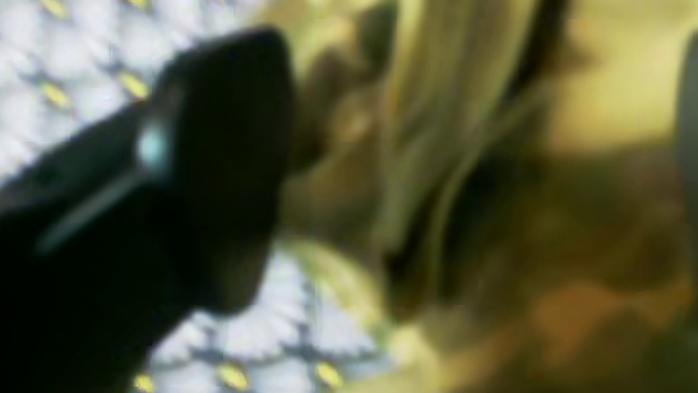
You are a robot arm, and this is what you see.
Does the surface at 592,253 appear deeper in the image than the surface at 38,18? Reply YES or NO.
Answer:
NO
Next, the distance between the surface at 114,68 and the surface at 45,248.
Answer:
14.3 centimeters
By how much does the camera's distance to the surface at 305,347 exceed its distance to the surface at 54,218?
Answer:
10.5 centimeters
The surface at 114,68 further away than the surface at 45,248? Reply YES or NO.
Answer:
YES
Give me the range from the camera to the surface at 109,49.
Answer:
20.6 centimeters
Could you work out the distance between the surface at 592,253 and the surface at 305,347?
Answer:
8.0 centimeters
